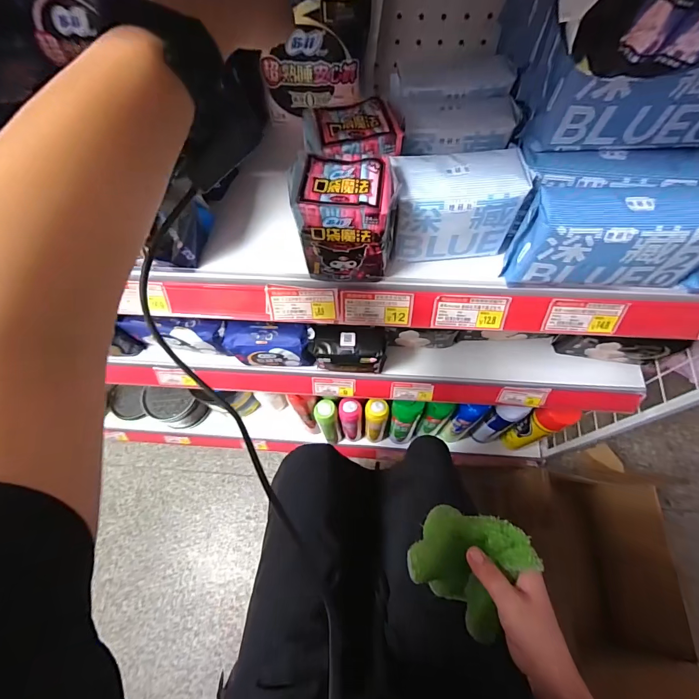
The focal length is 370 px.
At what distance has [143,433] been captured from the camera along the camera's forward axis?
3.341 feet

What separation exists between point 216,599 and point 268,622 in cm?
56.4

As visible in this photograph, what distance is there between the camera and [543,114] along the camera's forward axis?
296 mm

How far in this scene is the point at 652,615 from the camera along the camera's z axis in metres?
0.784

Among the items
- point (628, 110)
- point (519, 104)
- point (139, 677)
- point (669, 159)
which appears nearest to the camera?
point (628, 110)

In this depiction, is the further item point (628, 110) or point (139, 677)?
point (139, 677)

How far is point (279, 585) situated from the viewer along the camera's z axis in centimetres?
49.0

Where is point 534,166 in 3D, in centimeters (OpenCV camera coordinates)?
(15.7, -15.5, 31.6)

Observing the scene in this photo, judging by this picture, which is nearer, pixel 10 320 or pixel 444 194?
pixel 10 320

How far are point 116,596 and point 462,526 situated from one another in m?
0.972

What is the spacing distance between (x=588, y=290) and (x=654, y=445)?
3.113ft

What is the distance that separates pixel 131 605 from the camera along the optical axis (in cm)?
92.3

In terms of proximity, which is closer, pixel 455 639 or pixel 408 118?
pixel 408 118

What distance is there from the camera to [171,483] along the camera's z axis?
104.1 cm

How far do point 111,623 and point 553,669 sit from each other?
1035mm

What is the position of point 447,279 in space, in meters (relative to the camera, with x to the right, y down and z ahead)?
(0.102, -0.073, 0.388)

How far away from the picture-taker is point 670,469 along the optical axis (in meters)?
1.016

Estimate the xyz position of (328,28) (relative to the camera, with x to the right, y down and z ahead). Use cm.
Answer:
(-2.1, -32.2, 37.4)

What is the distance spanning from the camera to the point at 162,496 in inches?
40.47

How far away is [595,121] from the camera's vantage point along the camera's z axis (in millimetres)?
290

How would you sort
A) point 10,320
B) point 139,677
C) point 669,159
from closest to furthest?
point 10,320
point 669,159
point 139,677

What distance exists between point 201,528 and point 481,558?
34.01 inches

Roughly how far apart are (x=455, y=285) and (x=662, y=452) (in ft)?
3.396
